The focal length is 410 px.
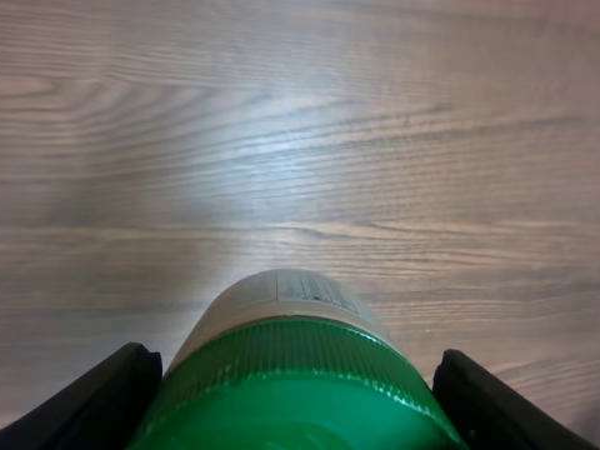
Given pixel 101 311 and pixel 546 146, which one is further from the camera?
pixel 546 146

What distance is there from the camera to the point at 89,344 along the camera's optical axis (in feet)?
1.165

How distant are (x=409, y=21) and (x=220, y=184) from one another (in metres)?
0.244

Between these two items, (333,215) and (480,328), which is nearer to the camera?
(333,215)

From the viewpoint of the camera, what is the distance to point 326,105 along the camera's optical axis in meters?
0.387

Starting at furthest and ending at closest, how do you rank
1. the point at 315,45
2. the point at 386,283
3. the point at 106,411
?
the point at 386,283 > the point at 315,45 > the point at 106,411

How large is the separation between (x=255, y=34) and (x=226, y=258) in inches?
8.08

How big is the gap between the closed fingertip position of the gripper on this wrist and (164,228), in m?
0.293

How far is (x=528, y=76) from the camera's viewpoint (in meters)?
0.438

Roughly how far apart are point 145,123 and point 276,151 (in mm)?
118

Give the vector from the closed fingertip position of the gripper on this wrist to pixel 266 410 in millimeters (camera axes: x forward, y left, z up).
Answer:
(-31, 3, 5)

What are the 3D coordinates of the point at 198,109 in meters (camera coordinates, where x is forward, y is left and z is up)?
(0.359, 0.091, 0.103)

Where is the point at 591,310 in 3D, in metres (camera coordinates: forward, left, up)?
(0.490, -0.352, -0.103)

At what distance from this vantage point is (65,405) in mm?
64

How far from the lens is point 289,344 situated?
73 mm

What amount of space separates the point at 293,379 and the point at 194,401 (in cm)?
1.6

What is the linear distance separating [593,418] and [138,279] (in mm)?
566

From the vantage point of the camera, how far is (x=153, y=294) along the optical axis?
14.35 inches

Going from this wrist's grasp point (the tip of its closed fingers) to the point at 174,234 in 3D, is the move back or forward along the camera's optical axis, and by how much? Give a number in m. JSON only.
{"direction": "forward", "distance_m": 0.269}

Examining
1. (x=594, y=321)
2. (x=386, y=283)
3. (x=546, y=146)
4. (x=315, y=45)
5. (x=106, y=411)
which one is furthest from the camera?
(x=594, y=321)

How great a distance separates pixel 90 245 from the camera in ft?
1.140

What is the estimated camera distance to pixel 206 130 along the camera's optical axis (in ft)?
1.189

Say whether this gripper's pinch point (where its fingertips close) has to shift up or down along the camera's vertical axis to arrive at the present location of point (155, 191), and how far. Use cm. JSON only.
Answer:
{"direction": "up", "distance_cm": 6.3}

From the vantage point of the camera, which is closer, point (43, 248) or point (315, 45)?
point (43, 248)

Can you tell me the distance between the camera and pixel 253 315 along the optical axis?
0.087m

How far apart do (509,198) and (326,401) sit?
0.447 m

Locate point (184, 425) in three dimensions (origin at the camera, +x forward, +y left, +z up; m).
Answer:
(0.062, 0.018, -0.031)
